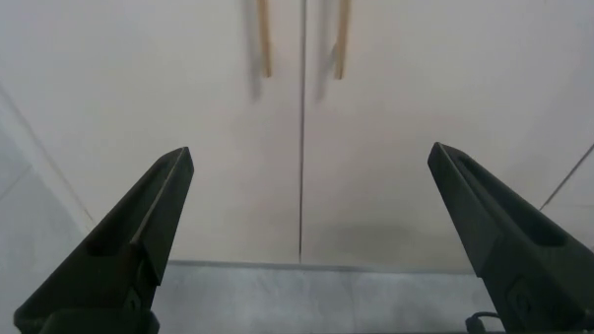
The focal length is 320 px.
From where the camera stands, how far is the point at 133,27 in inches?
13.04

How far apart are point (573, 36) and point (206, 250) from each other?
2.104 feet

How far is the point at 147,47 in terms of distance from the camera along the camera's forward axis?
1.141 ft

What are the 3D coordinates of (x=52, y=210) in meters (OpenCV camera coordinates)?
(-0.422, 0.075, 0.531)

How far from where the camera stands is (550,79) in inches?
14.45

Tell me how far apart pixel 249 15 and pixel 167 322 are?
2.200ft

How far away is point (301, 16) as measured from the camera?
1.060 feet

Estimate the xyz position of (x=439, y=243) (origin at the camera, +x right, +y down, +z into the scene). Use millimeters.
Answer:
(270, 145, 608)

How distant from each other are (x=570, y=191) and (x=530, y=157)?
4.89 inches

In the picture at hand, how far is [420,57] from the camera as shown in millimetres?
351

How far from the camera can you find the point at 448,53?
347mm

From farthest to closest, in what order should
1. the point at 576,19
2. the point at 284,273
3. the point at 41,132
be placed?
the point at 284,273 → the point at 41,132 → the point at 576,19

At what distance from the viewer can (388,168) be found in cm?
47.2

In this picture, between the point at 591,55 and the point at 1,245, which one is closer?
the point at 591,55

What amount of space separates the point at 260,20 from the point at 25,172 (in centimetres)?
44.4

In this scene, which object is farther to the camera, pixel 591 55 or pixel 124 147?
pixel 124 147

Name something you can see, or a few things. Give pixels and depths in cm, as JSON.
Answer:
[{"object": "double cabinet doors", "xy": [301, 106], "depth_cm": 40.0}]

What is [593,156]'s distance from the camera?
0.449 meters
